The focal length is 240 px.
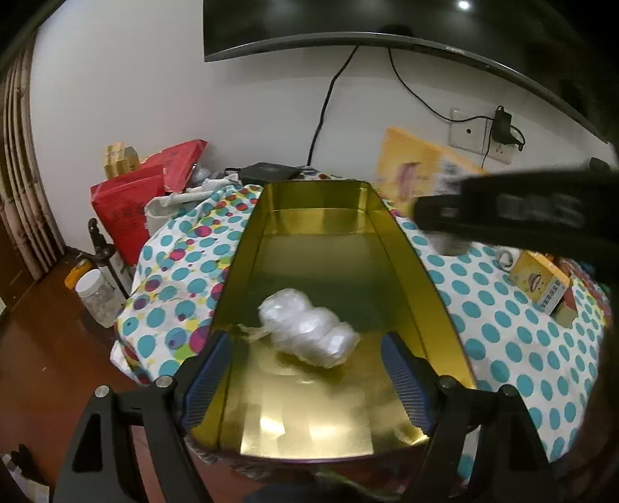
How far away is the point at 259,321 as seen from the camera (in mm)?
203

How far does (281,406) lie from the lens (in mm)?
145

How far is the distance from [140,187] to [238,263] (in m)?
0.310

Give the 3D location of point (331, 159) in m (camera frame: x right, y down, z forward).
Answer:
(0.059, -0.243, 0.494)

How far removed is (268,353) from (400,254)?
15.5 cm

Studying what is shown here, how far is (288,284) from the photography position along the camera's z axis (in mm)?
241

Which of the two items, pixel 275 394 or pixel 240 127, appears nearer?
pixel 275 394

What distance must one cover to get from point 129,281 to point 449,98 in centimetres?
76.6

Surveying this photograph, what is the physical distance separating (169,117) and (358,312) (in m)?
0.705

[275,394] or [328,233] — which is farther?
[328,233]

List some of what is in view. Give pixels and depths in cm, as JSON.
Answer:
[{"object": "glossy gold tin", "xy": [402, 247], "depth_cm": 21.4}]

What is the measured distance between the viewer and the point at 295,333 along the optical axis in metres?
0.146

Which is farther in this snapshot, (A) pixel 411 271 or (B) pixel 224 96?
(B) pixel 224 96

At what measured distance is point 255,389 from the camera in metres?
0.154

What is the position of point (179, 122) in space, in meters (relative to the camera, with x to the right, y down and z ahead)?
(-0.351, -0.406, 0.504)

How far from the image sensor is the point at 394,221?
232 mm

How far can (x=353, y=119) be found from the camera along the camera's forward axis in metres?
0.424

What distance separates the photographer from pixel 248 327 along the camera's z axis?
0.642 feet
